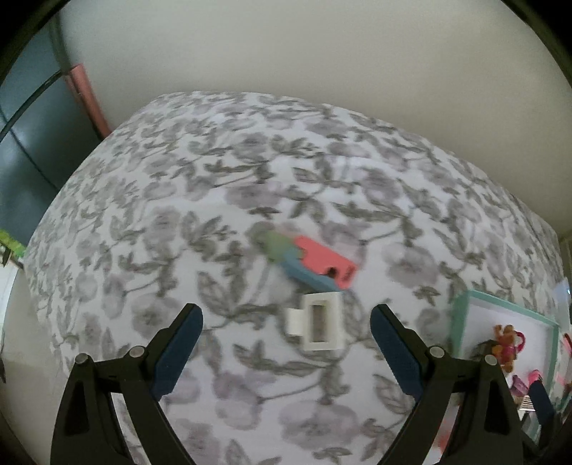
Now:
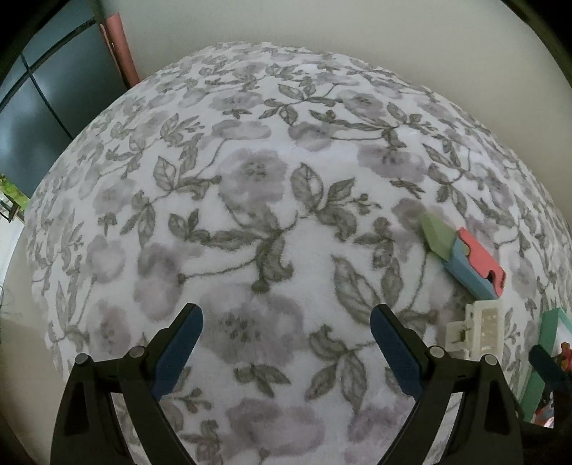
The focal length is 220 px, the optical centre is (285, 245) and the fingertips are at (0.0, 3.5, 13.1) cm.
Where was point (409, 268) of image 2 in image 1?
[253, 273]
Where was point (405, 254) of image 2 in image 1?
[251, 264]
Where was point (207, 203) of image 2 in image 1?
[137, 246]
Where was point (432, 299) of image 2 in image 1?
[272, 295]
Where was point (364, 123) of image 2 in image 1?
[243, 165]
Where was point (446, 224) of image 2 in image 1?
[287, 236]
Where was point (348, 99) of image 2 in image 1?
[238, 144]
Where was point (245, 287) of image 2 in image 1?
[153, 295]
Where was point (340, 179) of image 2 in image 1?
[210, 218]
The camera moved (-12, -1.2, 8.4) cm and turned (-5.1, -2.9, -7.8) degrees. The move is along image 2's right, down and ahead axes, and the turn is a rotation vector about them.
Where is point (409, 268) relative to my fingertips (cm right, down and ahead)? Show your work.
In image 1: (253, 273)
Lens distortion: too large to triangulate
Estimated depth ≈ 14.9 cm
Right of the camera ≈ 9.6 cm
Down from the camera ≈ 1.7 cm
Offset = (right, down, depth) − fingertips = (9.6, 1.7, 14.9) − (0.0, 3.5, 13.1) = (9.6, -1.8, 1.8) cm
Between the fingers? no
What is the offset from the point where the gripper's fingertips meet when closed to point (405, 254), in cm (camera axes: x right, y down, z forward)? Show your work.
In image 1: (251, 264)
Lens distortion: too large to triangulate
Estimated depth ≈ 15.3 cm
Right of the camera ≈ 9.3 cm
Down from the camera ≈ 0.7 cm
Offset = (right, down, depth) − fingertips = (9.3, 0.7, 15.3) − (0.0, 3.5, 13.1) = (9.3, -2.8, 2.2) cm
Between the fingers? no
